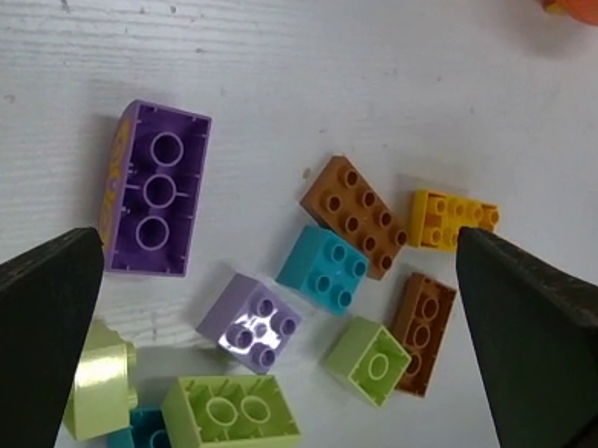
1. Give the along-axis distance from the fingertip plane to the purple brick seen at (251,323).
3.1 cm
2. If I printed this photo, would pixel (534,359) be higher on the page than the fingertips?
no
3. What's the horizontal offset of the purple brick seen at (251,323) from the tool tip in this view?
1.4 cm to the left
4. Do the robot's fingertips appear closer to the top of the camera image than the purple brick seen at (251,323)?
yes
